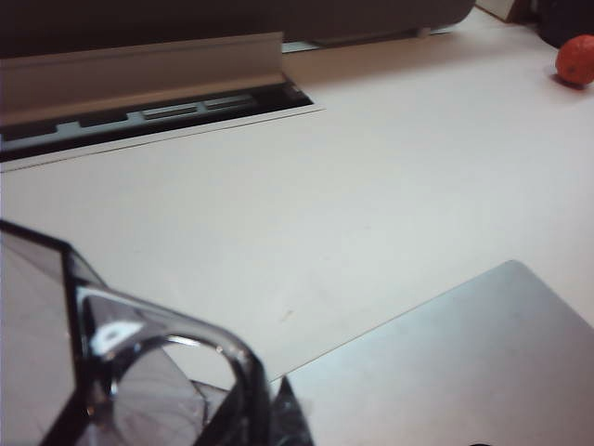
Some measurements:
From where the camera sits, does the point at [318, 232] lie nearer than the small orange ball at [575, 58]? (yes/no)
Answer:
yes
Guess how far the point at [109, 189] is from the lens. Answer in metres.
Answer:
0.413
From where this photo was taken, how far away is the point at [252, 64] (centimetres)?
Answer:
61.0
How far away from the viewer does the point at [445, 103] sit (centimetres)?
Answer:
63.0
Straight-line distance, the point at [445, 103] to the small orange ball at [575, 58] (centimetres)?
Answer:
28.2
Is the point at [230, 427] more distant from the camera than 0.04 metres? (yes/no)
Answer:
yes
